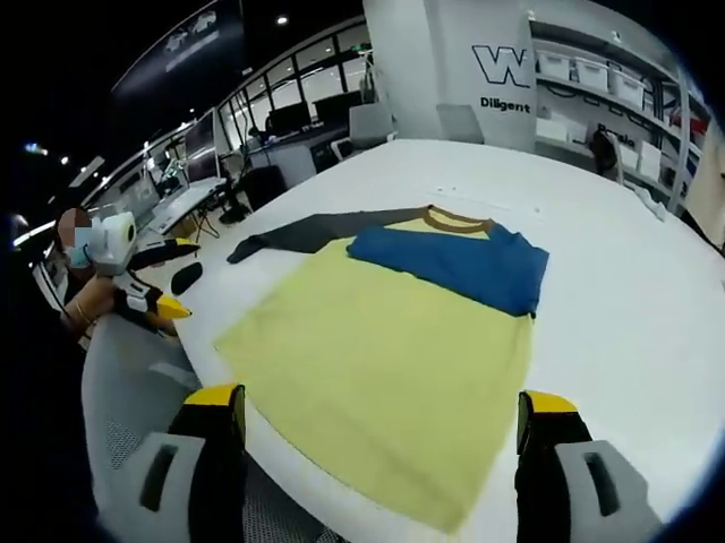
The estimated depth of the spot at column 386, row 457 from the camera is 6.6 inches.
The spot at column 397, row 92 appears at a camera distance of 74.7 inches.
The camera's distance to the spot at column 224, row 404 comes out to 3.0 inches.
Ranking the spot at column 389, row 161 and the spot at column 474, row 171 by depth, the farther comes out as the spot at column 389, row 161.
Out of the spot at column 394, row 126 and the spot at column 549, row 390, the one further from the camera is the spot at column 394, row 126.
